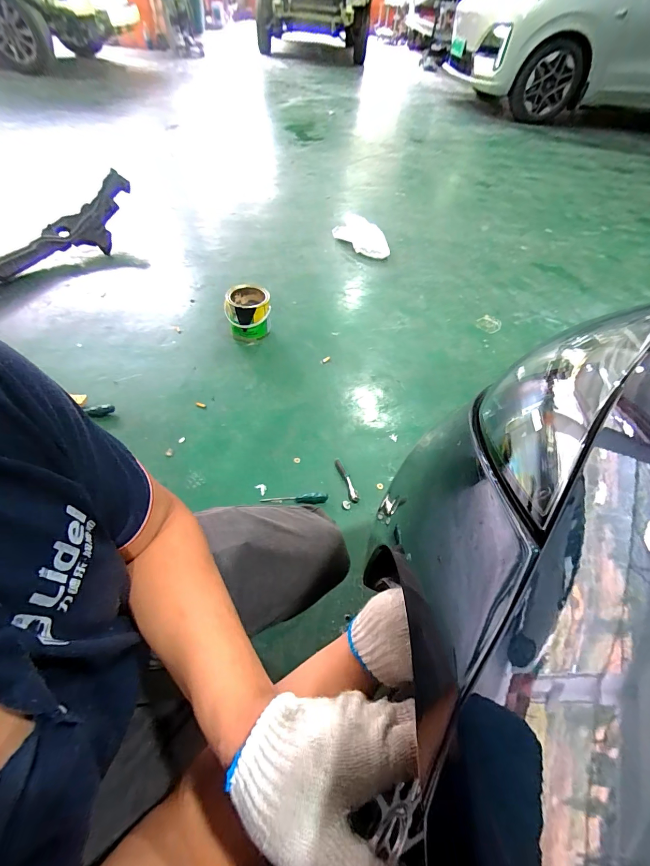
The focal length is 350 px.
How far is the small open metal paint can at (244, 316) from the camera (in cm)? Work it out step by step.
Opposite edges: (247, 284), (247, 342)
Real size across the view ≈ 22.5 cm
Size in pixels = 342 - 284 = 58 px
Depth = focal length * real size / size in pixels = 350 * 22.5 / 58 = 135.8 cm
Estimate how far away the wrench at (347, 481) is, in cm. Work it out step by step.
Opposite edges: (337, 459), (356, 503)
Real size across the view ≈ 14.0 cm
Size in pixels = sqrt((356 - 337)^2 + (503 - 459)^2) = 48 px
Depth = focal length * real size / size in pixels = 350 * 14.0 / 48 = 102.1 cm
